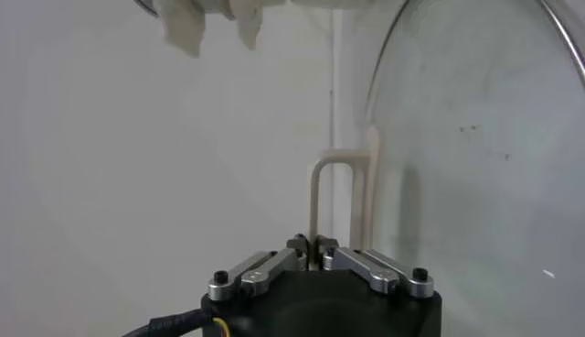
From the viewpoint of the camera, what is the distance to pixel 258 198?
631mm

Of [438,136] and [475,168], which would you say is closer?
[475,168]

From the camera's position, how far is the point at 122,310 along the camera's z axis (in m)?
0.675

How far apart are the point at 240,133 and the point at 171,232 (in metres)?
0.262

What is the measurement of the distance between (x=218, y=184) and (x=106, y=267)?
317 mm

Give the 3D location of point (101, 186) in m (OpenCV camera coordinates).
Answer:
(-0.405, 0.031, 0.623)

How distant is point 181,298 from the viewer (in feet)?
2.198

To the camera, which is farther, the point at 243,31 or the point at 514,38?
the point at 243,31

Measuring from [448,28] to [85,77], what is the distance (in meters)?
0.655

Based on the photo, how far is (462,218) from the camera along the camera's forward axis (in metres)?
0.161

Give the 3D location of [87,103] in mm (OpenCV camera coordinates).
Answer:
(-414, -135, 591)

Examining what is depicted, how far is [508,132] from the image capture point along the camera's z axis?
4.93 inches

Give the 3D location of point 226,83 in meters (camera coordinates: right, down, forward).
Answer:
(-0.136, -0.172, 0.591)

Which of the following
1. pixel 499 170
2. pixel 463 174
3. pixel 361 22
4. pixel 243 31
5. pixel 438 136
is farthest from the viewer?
pixel 361 22

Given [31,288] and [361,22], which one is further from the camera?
[31,288]

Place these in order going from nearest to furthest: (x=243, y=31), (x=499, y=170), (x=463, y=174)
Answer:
(x=499, y=170)
(x=463, y=174)
(x=243, y=31)

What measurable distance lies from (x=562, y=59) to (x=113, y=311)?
843 mm

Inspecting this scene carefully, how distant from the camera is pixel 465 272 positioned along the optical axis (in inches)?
6.28

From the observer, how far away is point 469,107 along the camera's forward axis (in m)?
0.151

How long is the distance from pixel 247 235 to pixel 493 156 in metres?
0.564

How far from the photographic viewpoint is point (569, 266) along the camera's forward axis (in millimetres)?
101

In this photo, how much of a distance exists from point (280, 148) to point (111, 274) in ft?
1.530

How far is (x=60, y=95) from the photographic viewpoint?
0.585m
